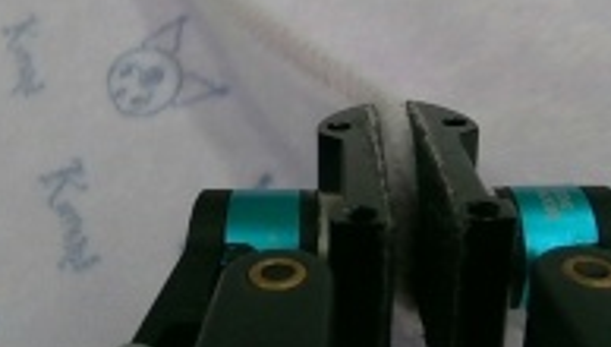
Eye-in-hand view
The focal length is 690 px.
In three-dimensional space, how far apart are pixel [451, 20] and pixel [152, 4]? Round it. Tell me briefly. About 0.07 meters, straight-line.
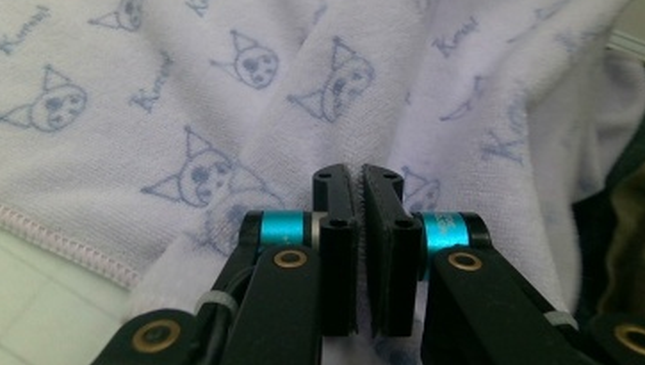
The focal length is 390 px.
In three-dimensional space, how far apart are the cloth at pixel [207, 100] and pixel [337, 125]? Round it. Tell me briefly. About 0.05 meters, straight-line.
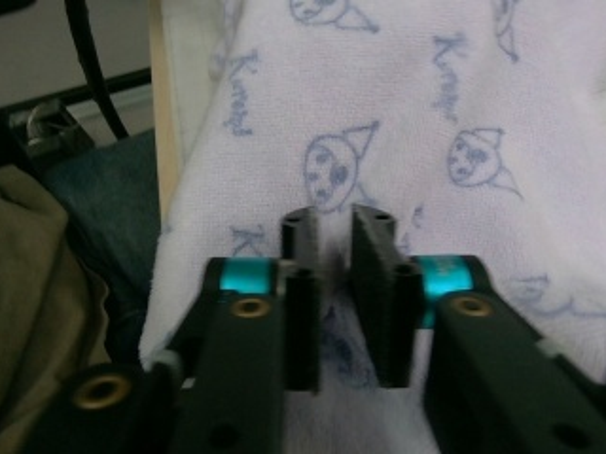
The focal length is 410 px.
In three-dimensional space, how far apart are the pale printed towel at pixel [419, 122] and pixel [464, 23]? Round it. Tell me briefly. About 0.05 meters, straight-line.
